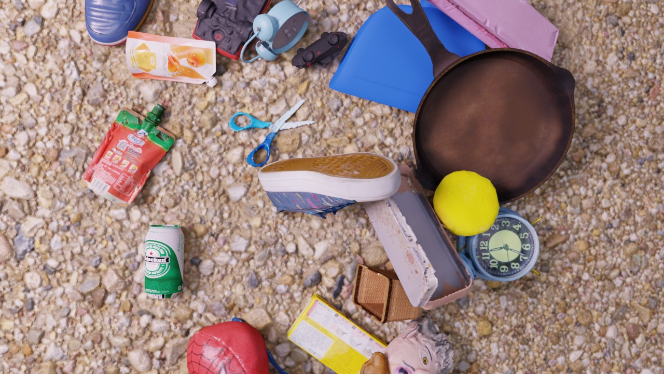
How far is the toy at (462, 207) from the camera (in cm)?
67.5
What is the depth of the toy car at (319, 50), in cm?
71.0
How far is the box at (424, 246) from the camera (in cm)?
65.2
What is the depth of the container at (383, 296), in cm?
68.8
